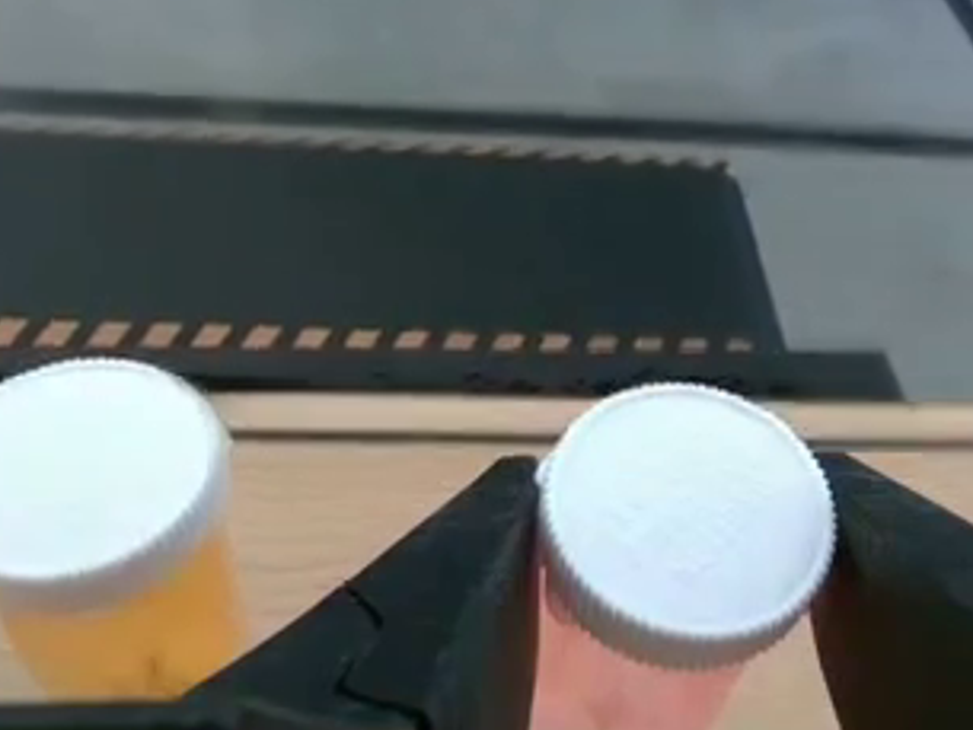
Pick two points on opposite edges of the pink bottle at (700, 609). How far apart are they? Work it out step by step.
True size ≈ 2.2 cm
Edge pixels: (544, 602), (802, 614)
Apparent size = √((802 − 544)² + (614 − 602)²) = 258 px
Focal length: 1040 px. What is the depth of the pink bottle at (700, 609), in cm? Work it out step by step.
Distance = focal length × true size ÷ apparent size = 1040 × 2.2 ÷ 258 = 8.9 cm
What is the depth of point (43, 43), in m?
1.86
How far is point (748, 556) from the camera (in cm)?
8.8
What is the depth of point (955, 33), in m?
2.27
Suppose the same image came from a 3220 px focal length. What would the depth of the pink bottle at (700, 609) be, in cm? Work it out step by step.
Distance = focal length × true size ÷ apparent size = 3220 × 2.2 ÷ 258 = 27.5 cm
